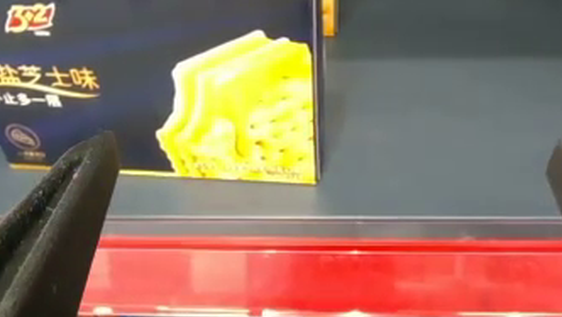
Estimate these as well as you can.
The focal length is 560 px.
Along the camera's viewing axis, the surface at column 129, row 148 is 26.4 cm out.
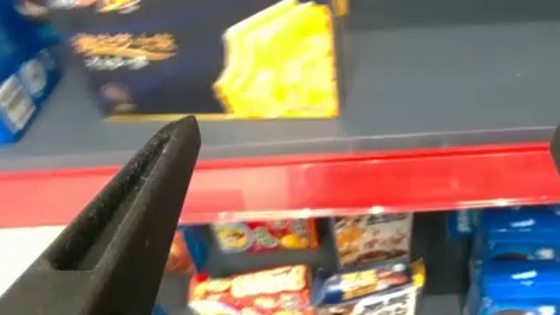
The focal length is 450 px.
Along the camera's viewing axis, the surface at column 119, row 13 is 26.1 cm out.
